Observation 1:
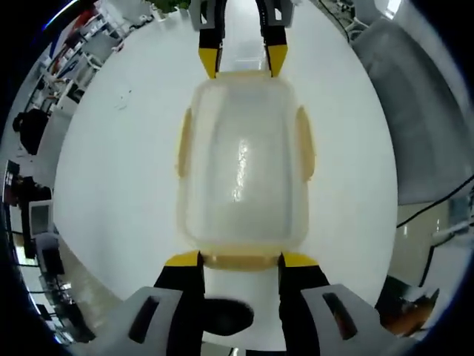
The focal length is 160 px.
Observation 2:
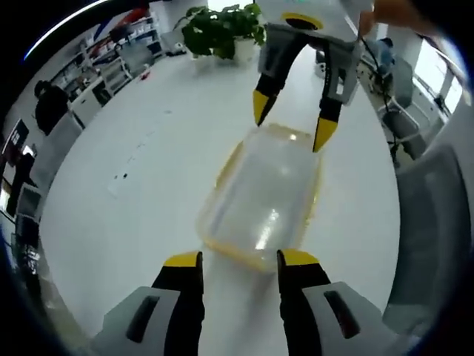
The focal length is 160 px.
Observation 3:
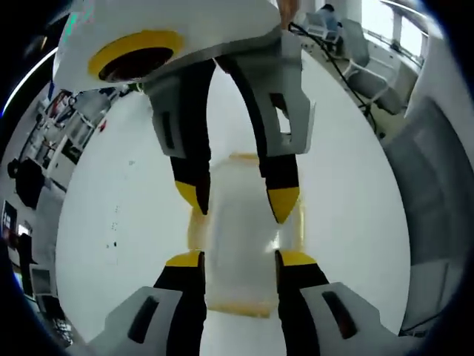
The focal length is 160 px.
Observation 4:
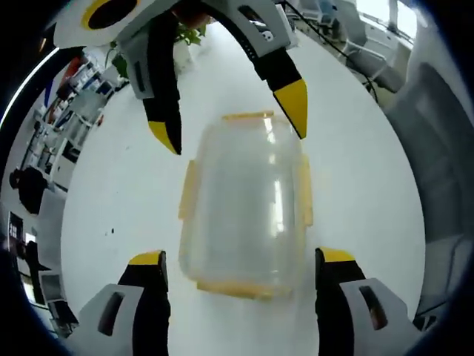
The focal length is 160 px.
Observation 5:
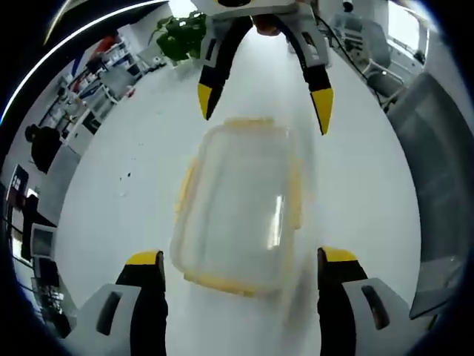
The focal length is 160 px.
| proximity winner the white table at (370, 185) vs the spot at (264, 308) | The spot at (264, 308) |
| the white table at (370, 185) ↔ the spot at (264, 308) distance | 0.225 m |
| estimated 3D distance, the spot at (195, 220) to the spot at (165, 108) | 0.359 m |
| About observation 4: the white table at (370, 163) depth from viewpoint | 0.179 m |
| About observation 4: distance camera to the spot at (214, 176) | 0.227 m |
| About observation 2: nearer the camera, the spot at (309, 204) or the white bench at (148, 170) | The spot at (309, 204) |
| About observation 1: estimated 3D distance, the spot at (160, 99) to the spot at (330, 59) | 0.375 m |
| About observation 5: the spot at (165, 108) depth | 0.395 m |
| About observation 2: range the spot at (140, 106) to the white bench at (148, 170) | 0.318 m |
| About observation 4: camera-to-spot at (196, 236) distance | 0.196 m |
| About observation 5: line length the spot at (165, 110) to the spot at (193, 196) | 0.312 m |
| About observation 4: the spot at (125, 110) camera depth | 0.443 m |
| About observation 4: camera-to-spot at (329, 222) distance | 0.167 m |
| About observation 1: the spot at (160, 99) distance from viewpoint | 0.260 m |
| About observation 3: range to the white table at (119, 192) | 0.301 m |
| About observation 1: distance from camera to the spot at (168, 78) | 0.271 m |
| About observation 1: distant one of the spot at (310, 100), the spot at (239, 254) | The spot at (310, 100) |
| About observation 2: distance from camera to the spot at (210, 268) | 0.191 m |
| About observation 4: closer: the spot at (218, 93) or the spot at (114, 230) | The spot at (114, 230) |
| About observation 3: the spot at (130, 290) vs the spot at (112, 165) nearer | The spot at (130, 290) |
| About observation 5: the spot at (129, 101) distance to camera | 0.581 m |
